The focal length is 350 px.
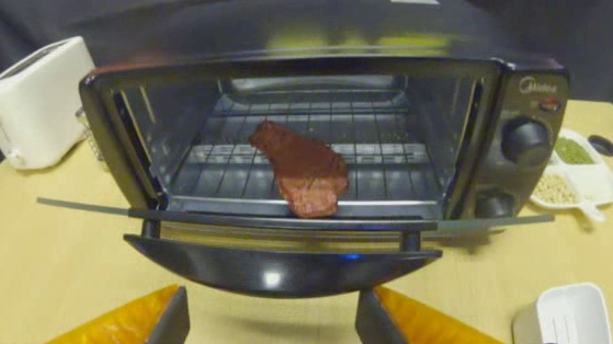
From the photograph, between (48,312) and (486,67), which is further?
(48,312)

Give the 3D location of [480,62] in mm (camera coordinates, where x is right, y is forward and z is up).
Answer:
(107, 185, 73)

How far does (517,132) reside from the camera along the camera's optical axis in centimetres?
20.4

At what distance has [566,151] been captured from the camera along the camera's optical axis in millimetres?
386

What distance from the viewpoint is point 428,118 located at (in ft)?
1.11

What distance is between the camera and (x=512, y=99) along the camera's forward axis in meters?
0.19

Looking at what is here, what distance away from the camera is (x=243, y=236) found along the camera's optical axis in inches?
12.37

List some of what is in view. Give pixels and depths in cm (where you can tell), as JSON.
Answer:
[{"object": "white toaster", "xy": [37, 100], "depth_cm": 38.2}, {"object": "round table", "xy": [4, 281], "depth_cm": 26.7}, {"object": "empty white tray", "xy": [569, 324]}, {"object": "black toaster oven", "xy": [520, 116], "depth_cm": 19.8}, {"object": "white divided dish", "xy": [580, 176]}]

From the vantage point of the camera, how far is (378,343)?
11.5 cm

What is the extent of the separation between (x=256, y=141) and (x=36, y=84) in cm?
34.8

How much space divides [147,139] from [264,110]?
0.628 ft

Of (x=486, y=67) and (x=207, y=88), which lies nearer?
(x=486, y=67)

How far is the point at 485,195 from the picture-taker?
256 mm

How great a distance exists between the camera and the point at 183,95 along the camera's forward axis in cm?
33.6

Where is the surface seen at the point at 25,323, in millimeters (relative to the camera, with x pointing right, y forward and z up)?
(-268, 229, -179)

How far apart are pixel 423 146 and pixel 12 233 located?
51.4 cm

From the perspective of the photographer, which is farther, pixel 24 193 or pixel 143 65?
pixel 24 193

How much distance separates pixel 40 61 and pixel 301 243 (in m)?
0.46
